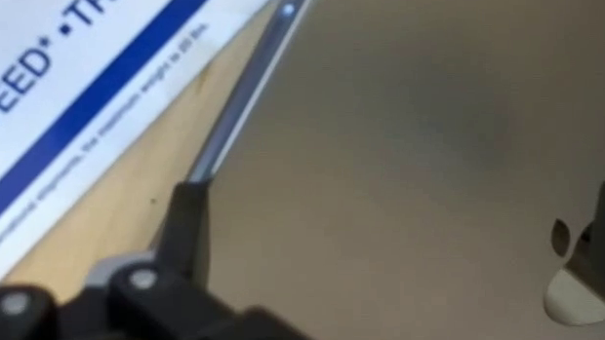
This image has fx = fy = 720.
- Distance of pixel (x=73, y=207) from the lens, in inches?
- 6 in
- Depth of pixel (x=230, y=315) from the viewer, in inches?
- 4 in
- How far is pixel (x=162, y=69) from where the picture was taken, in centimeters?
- 16 cm
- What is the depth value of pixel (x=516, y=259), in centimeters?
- 21 cm
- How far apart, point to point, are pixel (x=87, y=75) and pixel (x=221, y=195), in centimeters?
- 4 cm
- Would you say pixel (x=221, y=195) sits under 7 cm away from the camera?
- no
